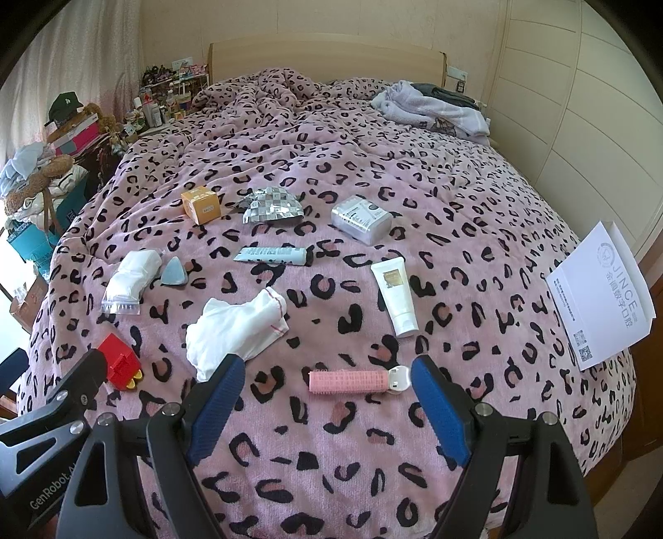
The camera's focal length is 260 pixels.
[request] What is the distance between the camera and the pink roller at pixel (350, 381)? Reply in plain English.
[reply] Measured from the camera, the pink roller at pixel (350, 381) is 24.7 cm away.
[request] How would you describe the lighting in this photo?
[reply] The scene is brightly and fairly evenly lit, with strong light coming from the left side.
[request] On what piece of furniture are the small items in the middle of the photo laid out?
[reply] A bed with a patterned cover
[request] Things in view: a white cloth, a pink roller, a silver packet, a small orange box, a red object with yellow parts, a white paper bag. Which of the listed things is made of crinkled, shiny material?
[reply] The silver packet
